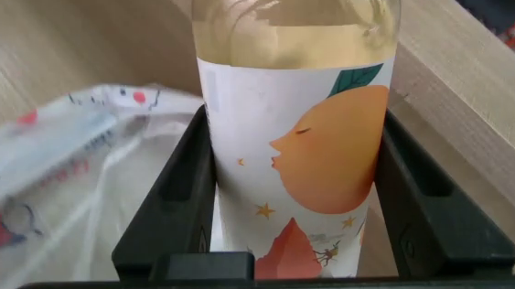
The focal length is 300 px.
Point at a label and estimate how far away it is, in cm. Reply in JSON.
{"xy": [296, 117], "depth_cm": 7.9}
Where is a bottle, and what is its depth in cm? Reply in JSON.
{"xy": [296, 18], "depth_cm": 7.2}
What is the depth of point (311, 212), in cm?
9.6
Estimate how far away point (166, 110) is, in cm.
31.7
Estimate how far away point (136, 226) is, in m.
0.072
